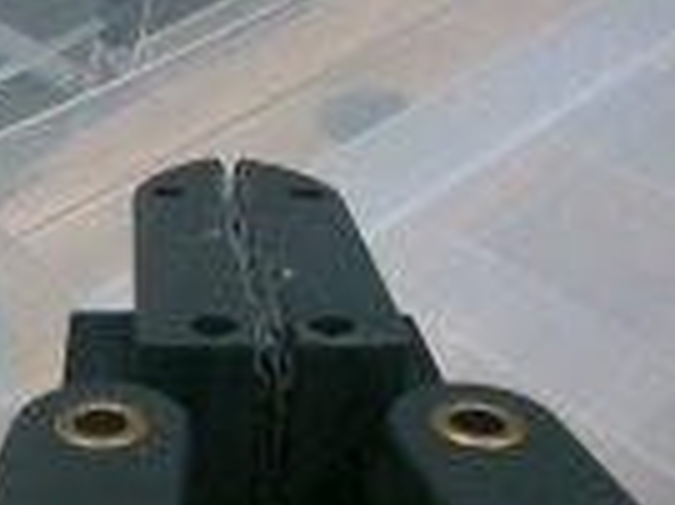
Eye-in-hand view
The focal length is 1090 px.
need distance the surface at (7, 497) to the surface at (227, 242)
(Unit: mm) Just the number.
42

For the surface at (7, 497) and the surface at (277, 202), whose distance to the camera is larger?
surface at (277, 202)

What depth does the camera see the surface at (412, 402) at? (Unit: mm) Just the number.
81

Could you work out the distance between the surface at (127, 347) and the surface at (312, 347)? (Unit: mm) Just the number.
18

Camera distance of the surface at (242, 247)? (Unit: mm) Just the number.
105

Tell me the distance from the camera to the surface at (312, 347). (Unit: mm) Just the number.
87

